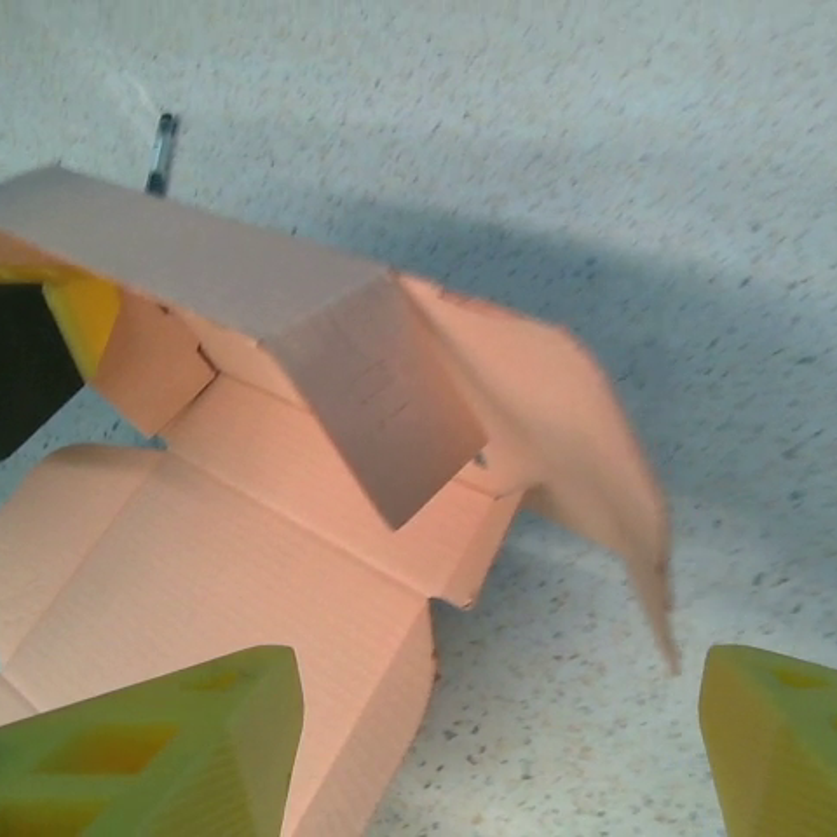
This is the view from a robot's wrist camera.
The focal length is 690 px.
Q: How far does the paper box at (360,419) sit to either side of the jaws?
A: 2.9 centimeters left.
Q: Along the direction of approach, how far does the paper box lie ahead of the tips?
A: About 6.1 centimeters.
